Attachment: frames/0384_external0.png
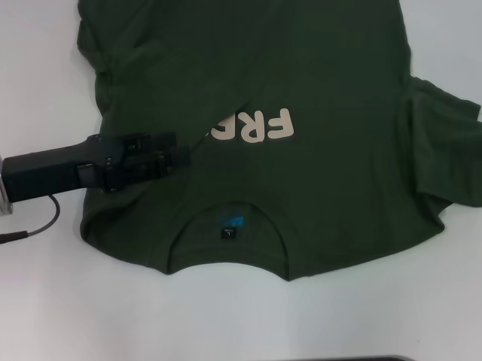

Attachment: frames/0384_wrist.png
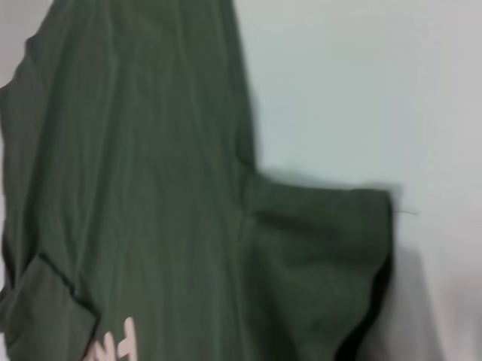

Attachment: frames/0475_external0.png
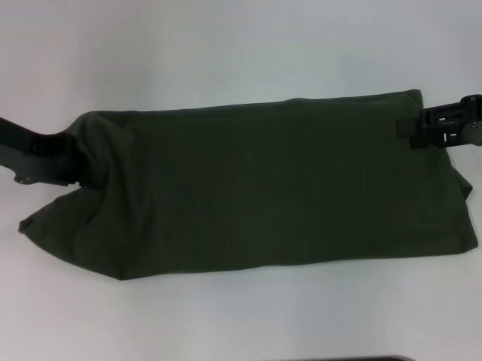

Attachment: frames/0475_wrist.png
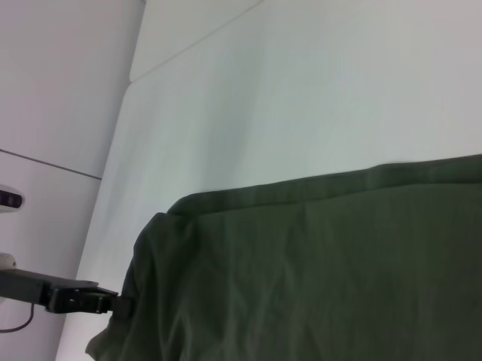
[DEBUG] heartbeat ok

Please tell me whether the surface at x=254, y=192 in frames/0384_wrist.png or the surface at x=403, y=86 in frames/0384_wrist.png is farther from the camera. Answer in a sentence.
As for the surface at x=254, y=192 in frames/0384_wrist.png and the surface at x=403, y=86 in frames/0384_wrist.png, the farther away is the surface at x=254, y=192 in frames/0384_wrist.png.
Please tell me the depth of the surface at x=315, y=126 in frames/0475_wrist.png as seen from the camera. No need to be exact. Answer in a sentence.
The depth at the surface at x=315, y=126 in frames/0475_wrist.png is 412 mm.
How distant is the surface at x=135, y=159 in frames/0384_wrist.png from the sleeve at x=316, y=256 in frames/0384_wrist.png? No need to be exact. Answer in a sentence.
The vector from the sleeve at x=316, y=256 in frames/0384_wrist.png to the surface at x=135, y=159 in frames/0384_wrist.png has a length of 232 mm.
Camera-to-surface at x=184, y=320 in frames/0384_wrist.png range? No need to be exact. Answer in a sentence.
The range from the camera to the surface at x=184, y=320 in frames/0384_wrist.png is 329 mm.
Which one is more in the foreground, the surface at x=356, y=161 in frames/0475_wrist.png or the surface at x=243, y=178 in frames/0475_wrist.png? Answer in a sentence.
Between the surface at x=356, y=161 in frames/0475_wrist.png and the surface at x=243, y=178 in frames/0475_wrist.png, the one closer to the camera is the surface at x=356, y=161 in frames/0475_wrist.png.
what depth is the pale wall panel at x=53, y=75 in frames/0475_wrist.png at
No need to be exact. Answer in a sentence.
The pale wall panel at x=53, y=75 in frames/0475_wrist.png has a depth from the camera of 895 mm.
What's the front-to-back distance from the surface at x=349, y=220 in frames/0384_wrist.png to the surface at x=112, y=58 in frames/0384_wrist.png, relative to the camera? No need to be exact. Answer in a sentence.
The surface at x=112, y=58 in frames/0384_wrist.png is farther from the camera than the surface at x=349, y=220 in frames/0384_wrist.png by 243 mm.
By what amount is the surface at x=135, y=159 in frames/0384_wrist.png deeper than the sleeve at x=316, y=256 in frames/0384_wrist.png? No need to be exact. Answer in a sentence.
The surface at x=135, y=159 in frames/0384_wrist.png sits deeper in the scene than the sleeve at x=316, y=256 in frames/0384_wrist.png, by 176 mm.
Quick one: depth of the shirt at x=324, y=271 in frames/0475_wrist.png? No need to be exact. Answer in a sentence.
By my estimate, the shirt at x=324, y=271 in frames/0475_wrist.png is 350 mm from the camera.
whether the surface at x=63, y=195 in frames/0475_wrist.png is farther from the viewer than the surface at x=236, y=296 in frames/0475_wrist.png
yes
